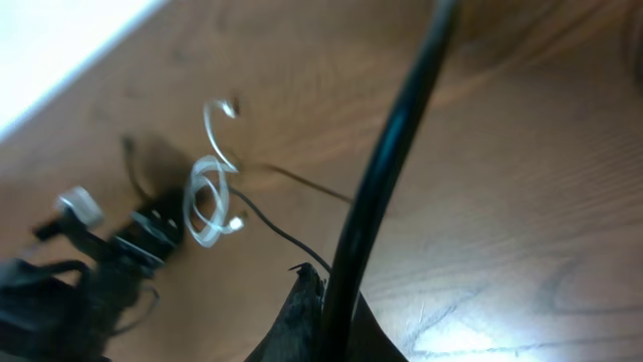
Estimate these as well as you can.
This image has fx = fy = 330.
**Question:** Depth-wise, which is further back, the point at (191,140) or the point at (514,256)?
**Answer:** point at (191,140)

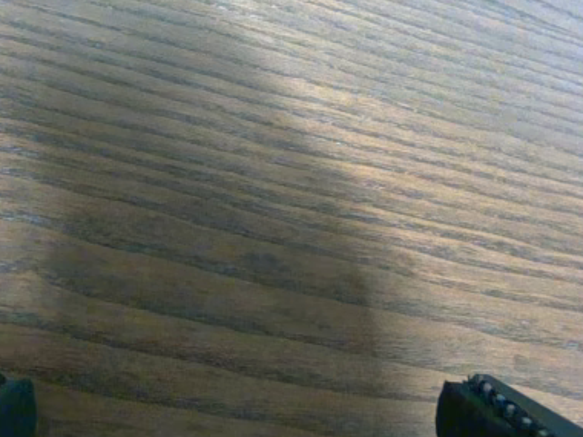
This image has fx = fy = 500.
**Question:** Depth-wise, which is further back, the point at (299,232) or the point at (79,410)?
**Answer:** point at (299,232)

